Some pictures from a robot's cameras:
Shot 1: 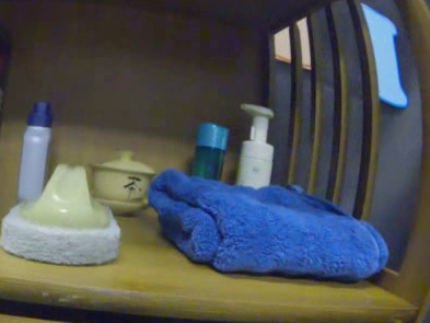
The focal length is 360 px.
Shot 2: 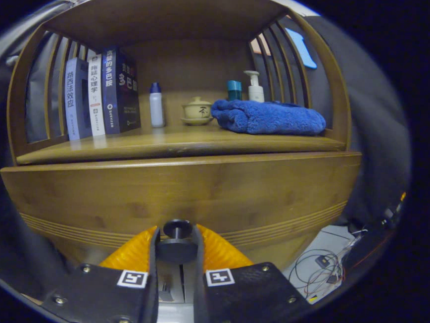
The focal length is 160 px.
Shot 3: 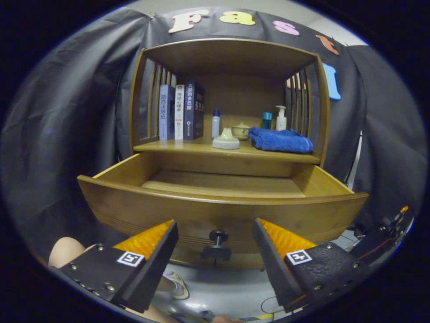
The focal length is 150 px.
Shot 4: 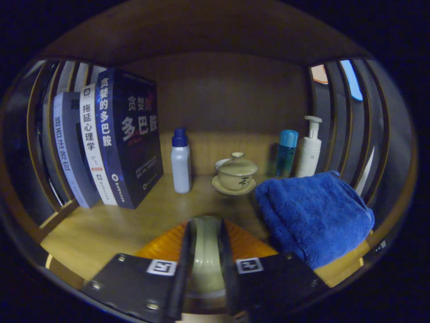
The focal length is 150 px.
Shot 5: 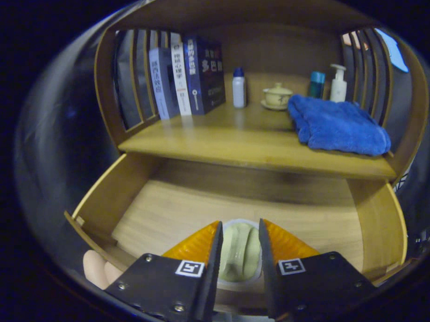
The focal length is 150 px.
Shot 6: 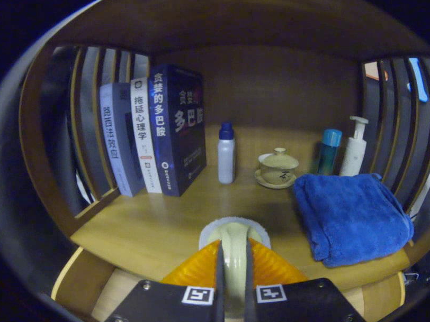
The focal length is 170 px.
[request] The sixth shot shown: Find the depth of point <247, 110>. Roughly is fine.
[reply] 376 mm
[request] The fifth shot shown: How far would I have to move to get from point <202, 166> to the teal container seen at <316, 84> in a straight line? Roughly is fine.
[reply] 388 mm
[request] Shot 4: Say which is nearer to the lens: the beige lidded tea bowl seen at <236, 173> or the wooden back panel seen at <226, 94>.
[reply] the beige lidded tea bowl
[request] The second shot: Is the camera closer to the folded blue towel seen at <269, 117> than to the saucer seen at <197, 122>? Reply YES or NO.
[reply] YES
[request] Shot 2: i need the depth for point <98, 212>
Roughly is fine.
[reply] 133 mm
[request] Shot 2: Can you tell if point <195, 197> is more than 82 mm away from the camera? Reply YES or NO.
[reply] YES
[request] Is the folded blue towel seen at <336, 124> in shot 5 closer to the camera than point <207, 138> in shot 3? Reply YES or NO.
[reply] YES
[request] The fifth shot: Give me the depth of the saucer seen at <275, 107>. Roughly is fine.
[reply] 339 mm
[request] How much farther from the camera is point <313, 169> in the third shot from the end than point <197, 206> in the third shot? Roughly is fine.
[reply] 112 mm
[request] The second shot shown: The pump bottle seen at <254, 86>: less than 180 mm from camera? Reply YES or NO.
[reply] NO
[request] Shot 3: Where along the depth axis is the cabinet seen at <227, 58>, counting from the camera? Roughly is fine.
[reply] 413 mm
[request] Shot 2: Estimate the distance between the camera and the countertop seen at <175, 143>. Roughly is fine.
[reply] 152 mm
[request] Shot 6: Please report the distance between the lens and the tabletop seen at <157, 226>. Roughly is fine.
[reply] 233 mm
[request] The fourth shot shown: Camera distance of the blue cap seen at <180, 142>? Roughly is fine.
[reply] 243 mm
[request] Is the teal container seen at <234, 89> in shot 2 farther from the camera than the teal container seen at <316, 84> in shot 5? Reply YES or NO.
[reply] YES
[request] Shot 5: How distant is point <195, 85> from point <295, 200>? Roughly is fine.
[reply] 372 mm
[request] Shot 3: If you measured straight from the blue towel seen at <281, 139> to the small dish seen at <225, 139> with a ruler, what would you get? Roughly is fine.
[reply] 150 mm
